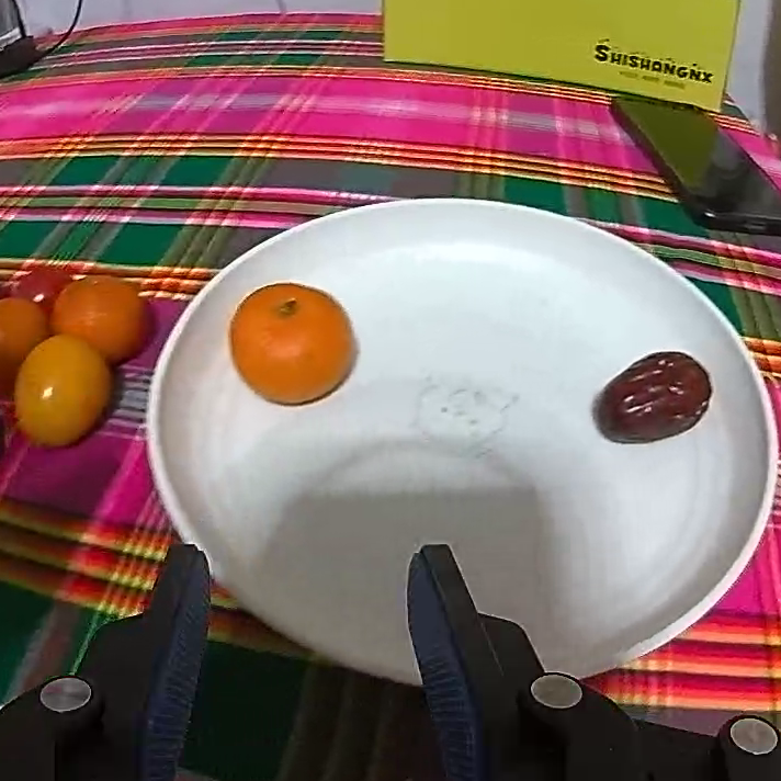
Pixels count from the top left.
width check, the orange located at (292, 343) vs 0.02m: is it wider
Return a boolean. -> true
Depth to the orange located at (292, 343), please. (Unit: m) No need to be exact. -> Close to 0.21m.
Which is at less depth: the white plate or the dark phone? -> The white plate is nearer.
